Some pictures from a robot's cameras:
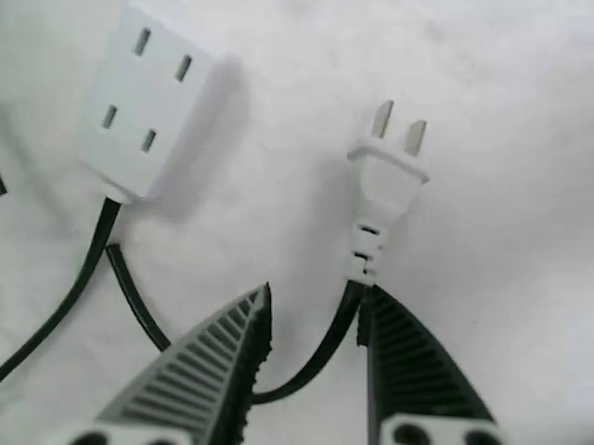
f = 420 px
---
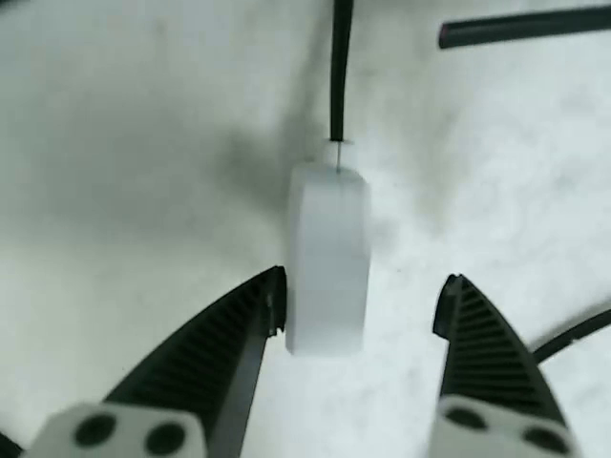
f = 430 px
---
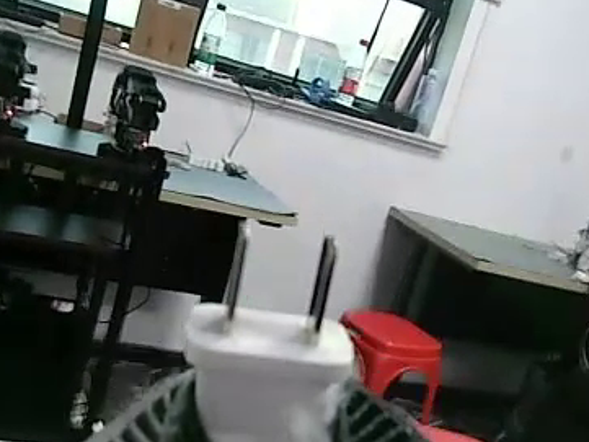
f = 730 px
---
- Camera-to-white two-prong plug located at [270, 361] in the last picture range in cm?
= 11.1
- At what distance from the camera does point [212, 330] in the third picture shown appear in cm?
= 11.4
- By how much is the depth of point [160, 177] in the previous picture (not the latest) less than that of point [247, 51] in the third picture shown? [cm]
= 224.7
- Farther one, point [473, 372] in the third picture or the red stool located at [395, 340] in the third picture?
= point [473, 372] in the third picture
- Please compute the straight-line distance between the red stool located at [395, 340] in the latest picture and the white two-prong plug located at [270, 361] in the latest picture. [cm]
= 203.9
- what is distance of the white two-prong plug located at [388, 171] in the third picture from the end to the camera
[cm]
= 12.7
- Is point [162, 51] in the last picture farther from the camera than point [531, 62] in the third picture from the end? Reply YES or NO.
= YES
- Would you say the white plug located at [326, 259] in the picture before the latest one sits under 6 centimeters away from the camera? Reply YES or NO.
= NO
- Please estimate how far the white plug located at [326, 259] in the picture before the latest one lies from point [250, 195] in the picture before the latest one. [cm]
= 3.2
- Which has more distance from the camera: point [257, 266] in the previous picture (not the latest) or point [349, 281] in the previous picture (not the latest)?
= point [257, 266] in the previous picture (not the latest)
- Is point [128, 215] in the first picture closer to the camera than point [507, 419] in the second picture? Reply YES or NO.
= NO
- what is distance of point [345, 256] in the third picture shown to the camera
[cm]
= 254.6
